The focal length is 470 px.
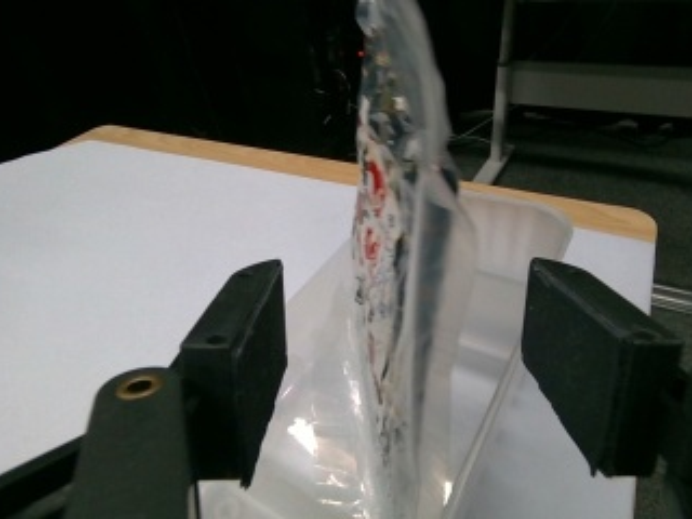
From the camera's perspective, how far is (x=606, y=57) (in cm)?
162.9

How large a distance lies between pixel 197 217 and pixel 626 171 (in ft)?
5.435

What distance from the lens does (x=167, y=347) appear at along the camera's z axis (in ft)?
1.138

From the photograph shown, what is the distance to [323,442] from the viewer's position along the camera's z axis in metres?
0.272

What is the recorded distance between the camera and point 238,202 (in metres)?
0.496

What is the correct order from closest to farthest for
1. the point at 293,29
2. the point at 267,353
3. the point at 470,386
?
the point at 267,353 < the point at 470,386 < the point at 293,29

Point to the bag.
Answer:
[405, 217]

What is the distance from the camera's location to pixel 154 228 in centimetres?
47.5

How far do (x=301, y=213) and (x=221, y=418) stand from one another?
15.86 inches

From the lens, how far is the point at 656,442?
0.226ft

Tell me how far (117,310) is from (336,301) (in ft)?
0.621

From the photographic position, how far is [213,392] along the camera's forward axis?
6.8 centimetres

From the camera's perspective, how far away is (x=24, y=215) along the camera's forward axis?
525 mm

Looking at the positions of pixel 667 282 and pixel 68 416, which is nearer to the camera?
pixel 68 416

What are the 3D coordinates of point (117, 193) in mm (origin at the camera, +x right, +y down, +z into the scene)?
(-258, -75, 543)

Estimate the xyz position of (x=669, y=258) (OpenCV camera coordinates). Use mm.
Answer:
(909, -3, 1277)

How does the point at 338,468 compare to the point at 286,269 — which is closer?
the point at 338,468

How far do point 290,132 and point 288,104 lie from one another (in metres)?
0.109
